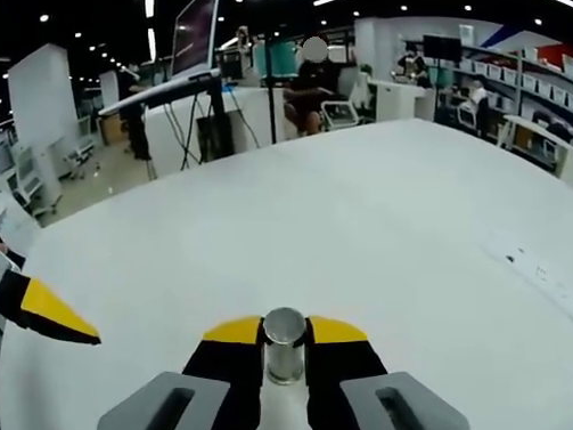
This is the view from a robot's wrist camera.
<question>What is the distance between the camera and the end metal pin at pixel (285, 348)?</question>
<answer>0.098 meters</answer>
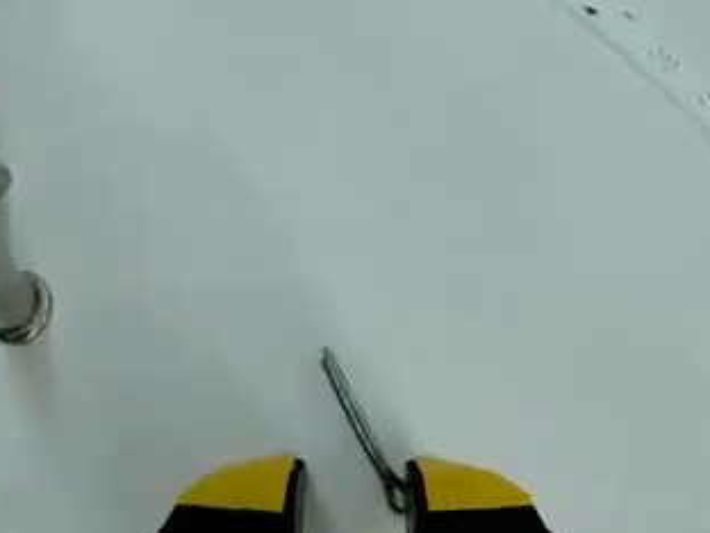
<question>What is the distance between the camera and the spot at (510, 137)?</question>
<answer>0.184 meters</answer>
